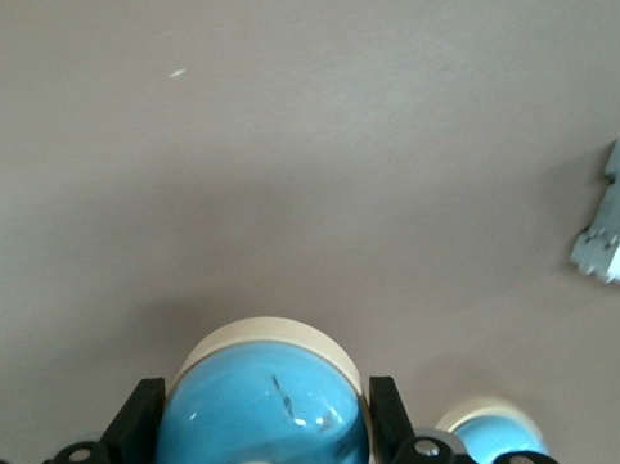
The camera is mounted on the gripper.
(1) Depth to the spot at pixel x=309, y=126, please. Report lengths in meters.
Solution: 0.267m.
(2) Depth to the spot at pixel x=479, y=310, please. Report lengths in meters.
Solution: 0.289m.
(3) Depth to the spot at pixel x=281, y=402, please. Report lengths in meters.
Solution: 0.122m.
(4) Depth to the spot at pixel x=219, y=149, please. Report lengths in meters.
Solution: 0.266m.
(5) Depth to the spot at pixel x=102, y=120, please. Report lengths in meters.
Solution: 0.260m.
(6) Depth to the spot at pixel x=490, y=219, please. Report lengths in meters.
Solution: 0.281m.
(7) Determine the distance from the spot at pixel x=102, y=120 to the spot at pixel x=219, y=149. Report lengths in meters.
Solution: 0.064m.
